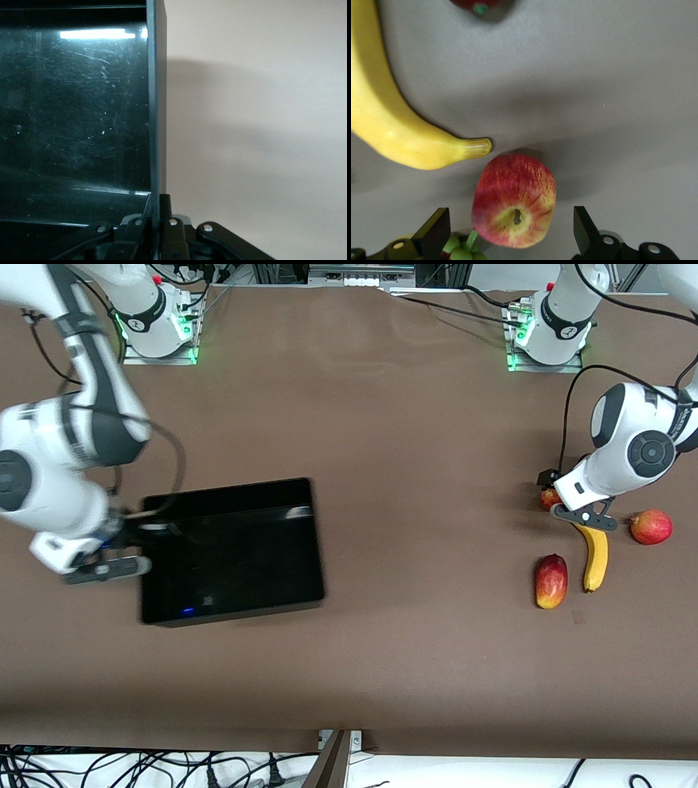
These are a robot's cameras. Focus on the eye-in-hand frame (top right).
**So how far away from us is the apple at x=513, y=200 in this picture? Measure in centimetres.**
The camera is 14.7 centimetres from the apple at x=513, y=200.

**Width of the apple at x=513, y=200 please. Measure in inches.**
My estimate is 2.4 inches.

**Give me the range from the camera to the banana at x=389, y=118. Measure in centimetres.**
About 15.6 centimetres from the camera.

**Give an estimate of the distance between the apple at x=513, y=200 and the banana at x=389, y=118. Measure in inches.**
I get 4.3 inches.

